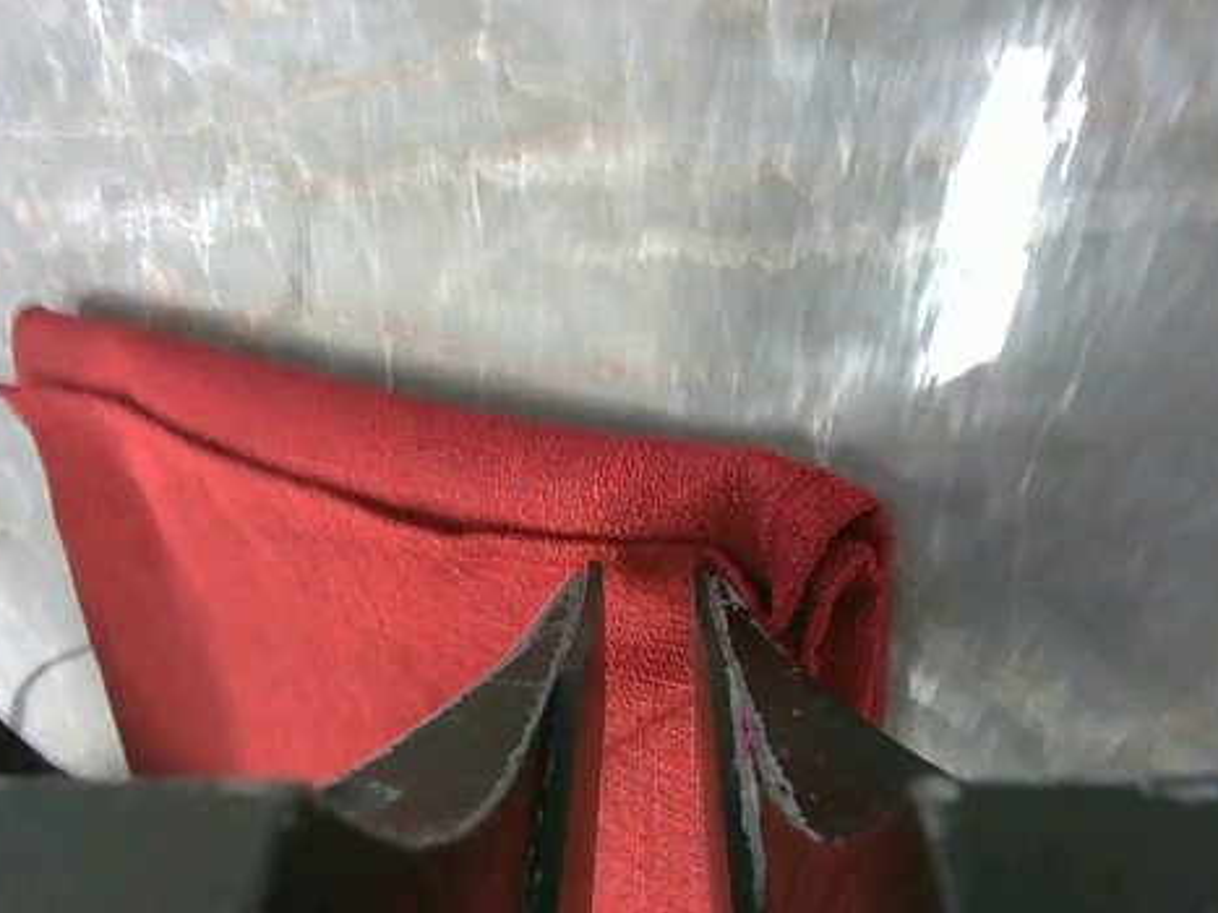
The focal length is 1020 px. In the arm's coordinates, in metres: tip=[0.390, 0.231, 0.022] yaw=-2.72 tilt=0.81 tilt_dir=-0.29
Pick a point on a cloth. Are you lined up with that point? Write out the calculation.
Cloth: at (306, 554)
Where the gripper would land, going straight down: (680, 582)
Offset right in the picture ≈ -0.097 m
Offset up in the picture ≈ -0.024 m, after correcting for the viewing angle (in raw pixels, the point is above the landing spot)
Picture right, in the arm's axes = (cos(yaw), sin(yaw)) = (cos(-2.72), sin(-2.72)) = (-0.912, -0.409)
Picture up, in the arm's axes = (-sin(yaw), cos(yaw)) = (0.409, -0.912)
Move = offset right × picture right + offset up × picture up = -0.097 × (-0.912, -0.409) + (-0.024) × (0.409, -0.912) = (0.079, 0.062) m
Goal = tip + move = (0.390, 0.231) + (0.079, 0.062) = (0.469, 0.293) m
Length of the move = √(0.079² + 0.062²) = 0.100 m
Lined up (within 0.02 m)? 0.100 ≥ 0.02, so no
